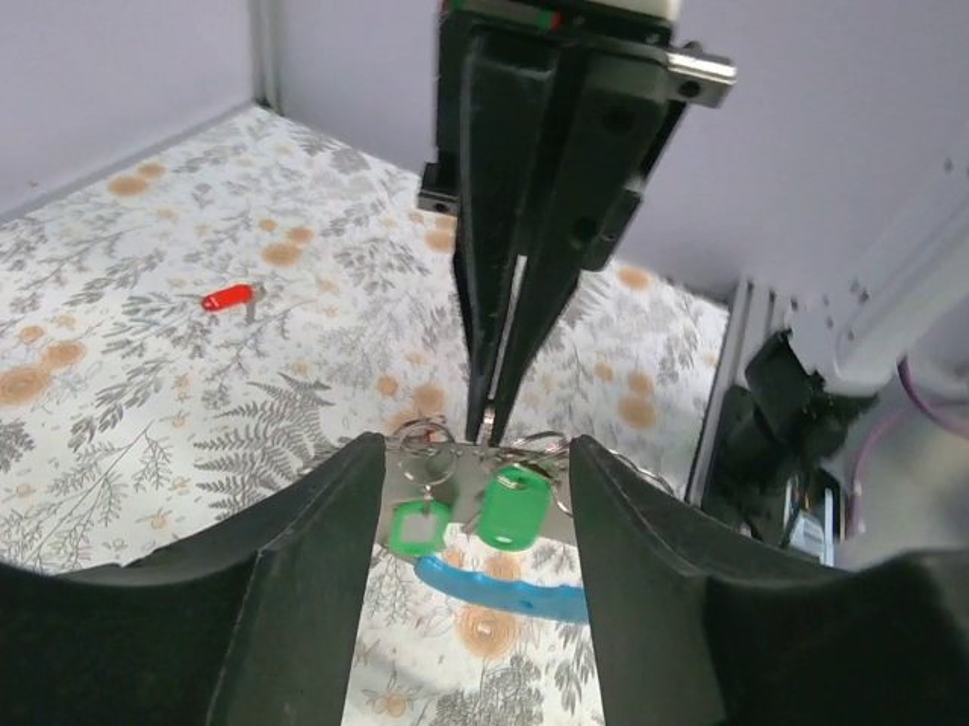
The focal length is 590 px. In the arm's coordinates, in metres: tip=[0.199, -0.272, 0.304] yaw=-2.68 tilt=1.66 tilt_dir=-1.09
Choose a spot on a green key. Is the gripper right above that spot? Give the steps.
Green key: at (517, 505)
Where the gripper would land: below the picture
Offset right in the picture ≈ 0.025 m
Offset up in the picture ≈ 0.015 m
Picture right, in the arm's axes = (cos(yaw), sin(yaw)) = (cos(-2.68), sin(-2.68)) = (-0.895, -0.445)
Picture up, in the arm's axes = (-sin(yaw), cos(yaw)) = (0.445, -0.895)
Move = offset right × picture right + offset up × picture up = 0.025 × (-0.895, -0.445) + 0.015 × (0.445, -0.895) = (-0.016, -0.025) m
New position = tip + move = (0.199, -0.272) + (-0.016, -0.025) = (0.183, -0.297) m
Distance to move = √((-0.016)² + (-0.025)²) = 0.030 m
Lined up (within 0.02 m)? 0.030 ≥ 0.02, so no
